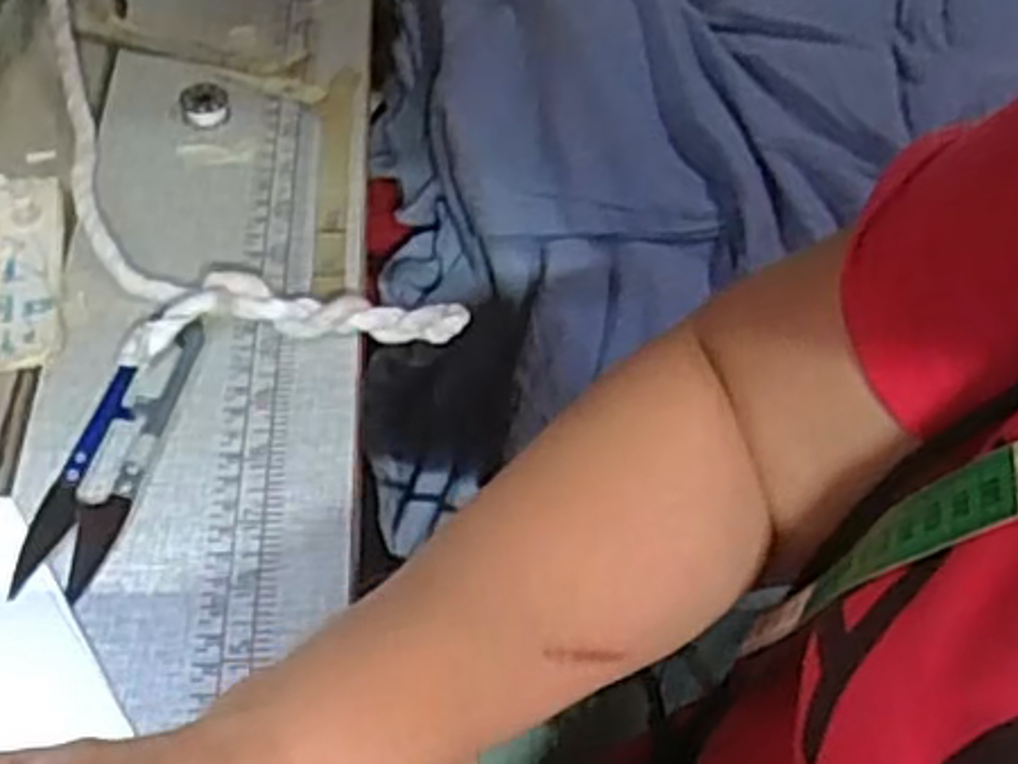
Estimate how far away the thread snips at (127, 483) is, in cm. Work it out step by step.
Opposite edges: (204, 333), (64, 591)
Actual size ≈ 9.9 cm
Apparent size = √((204 - 64)² + (591 - 333)²) = 294 px
Focal length ≈ 1280 px
Depth = focal length × actual size / apparent size = 1280 × 9.9 / 294 = 43.1 cm
